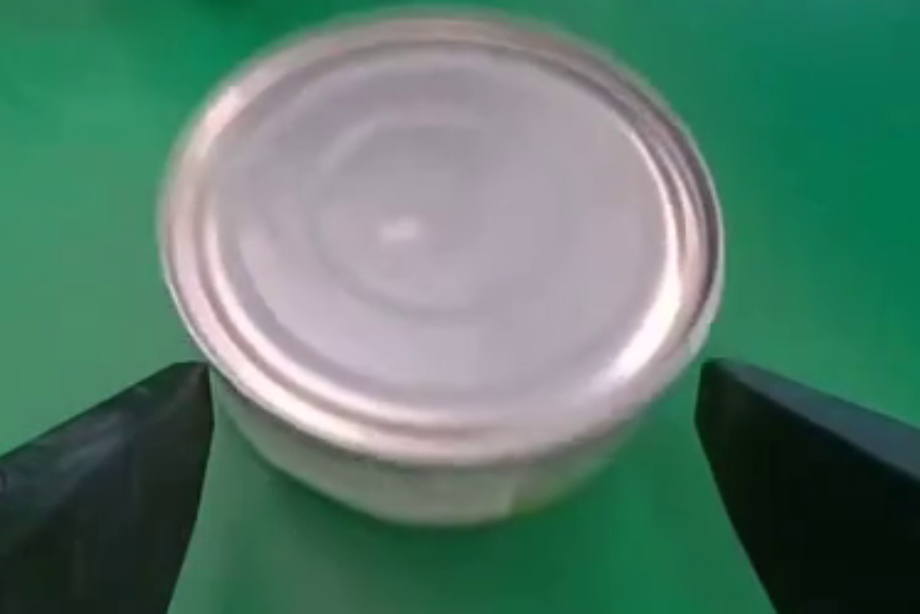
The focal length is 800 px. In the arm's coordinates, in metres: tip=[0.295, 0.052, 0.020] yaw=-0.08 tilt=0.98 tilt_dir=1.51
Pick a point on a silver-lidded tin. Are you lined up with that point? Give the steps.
Silver-lidded tin: at (442, 240)
Where the gripper would land if lowered straight down: (468, 394)
Offset right in the image ≈ -0.004 m
Offset up in the image ≈ 0.020 m
Image right, in the arm's axes = (cos(yaw), sin(yaw)) = (cos(-0.08), sin(-0.08)) = (0.997, -0.080)
Image up, in the arm's axes = (-sin(yaw), cos(yaw)) = (0.080, 0.997)
Move = offset right × image right + offset up × image up = -0.004 × (0.997, -0.080) + 0.020 × (0.080, 0.997) = (-0.002, 0.020) m
New position = tip + move = (0.295, 0.052) + (-0.002, 0.020) = (0.293, 0.072) m
Length of the move = √((-0.002)² + 0.020²) = 0.02010 m
Lined up (within 0.02 m)? 0.02010 ≥ 0.02, so no
